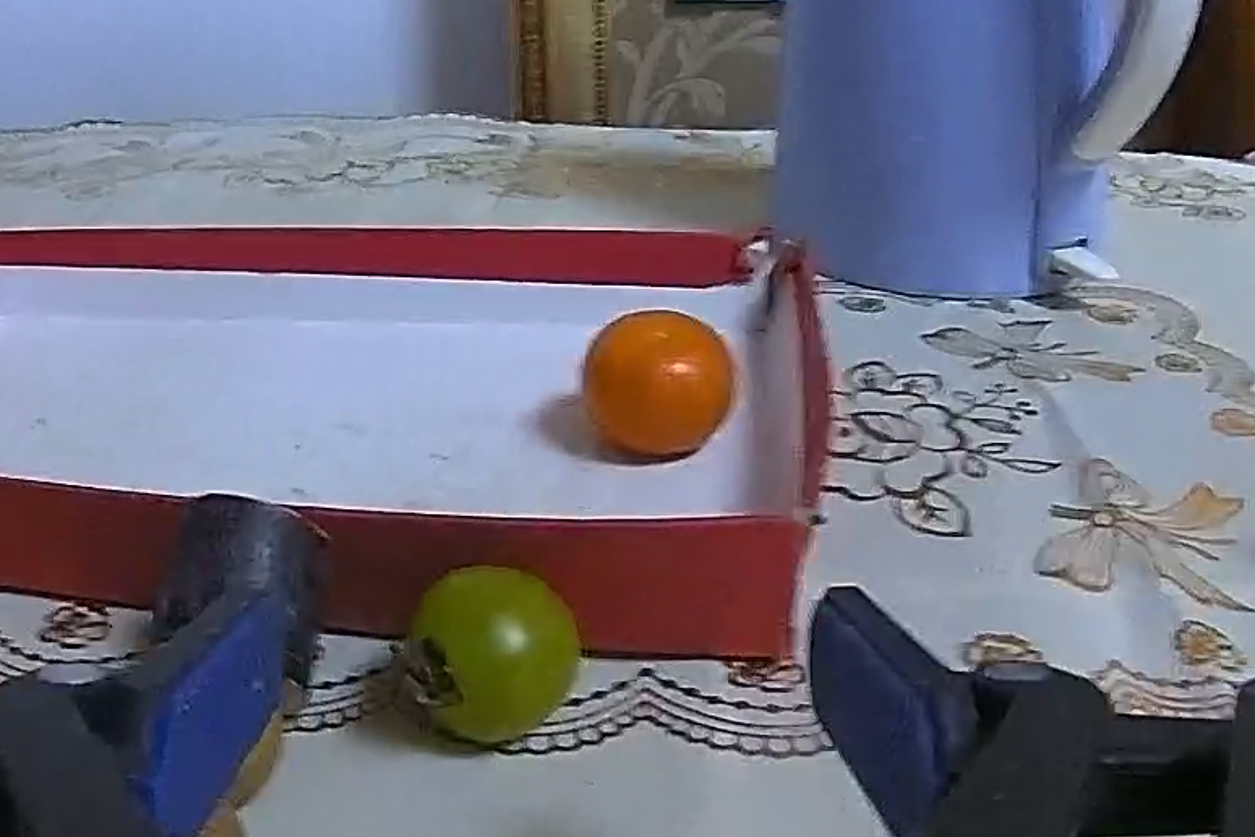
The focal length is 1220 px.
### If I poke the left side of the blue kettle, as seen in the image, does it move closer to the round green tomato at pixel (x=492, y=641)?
No.

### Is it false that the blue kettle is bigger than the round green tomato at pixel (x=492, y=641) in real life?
No.

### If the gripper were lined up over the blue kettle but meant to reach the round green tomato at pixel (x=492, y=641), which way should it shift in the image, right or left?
Left.

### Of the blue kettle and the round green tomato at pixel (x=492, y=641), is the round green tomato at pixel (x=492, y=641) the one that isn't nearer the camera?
No.

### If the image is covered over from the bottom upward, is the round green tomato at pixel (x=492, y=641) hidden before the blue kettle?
Yes.

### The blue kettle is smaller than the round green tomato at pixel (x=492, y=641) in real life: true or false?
False.

